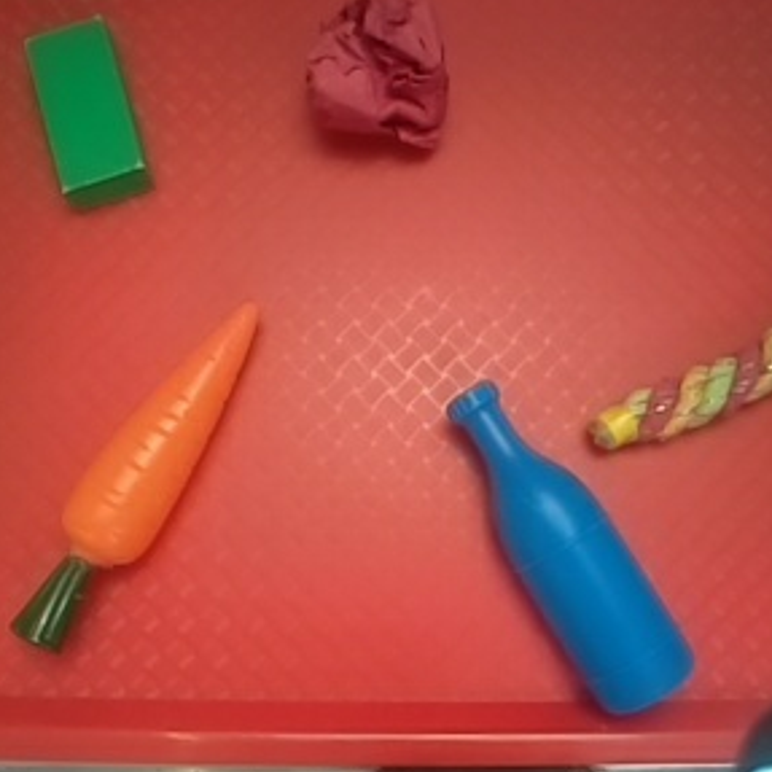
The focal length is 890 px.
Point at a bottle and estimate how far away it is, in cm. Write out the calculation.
Pixel: (576, 568)
Opposite edges: (465, 391), (661, 704)
Span in the image = √((661 − 465)² + (704 − 391)²) = 369 px
Actual span ≈ 12.2 cm
Depth = focal length × actual span ÷ span in the image = 890 × 12.2 ÷ 369 = 29.4 cm
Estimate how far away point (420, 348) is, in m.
0.321
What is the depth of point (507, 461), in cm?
29.8
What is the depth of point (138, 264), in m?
0.324
